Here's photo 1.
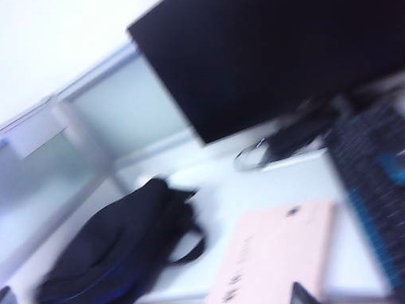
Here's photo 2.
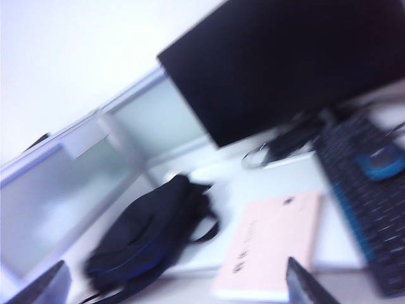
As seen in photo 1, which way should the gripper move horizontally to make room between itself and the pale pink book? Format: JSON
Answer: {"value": "left"}
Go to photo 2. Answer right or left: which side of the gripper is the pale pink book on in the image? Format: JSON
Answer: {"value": "right"}
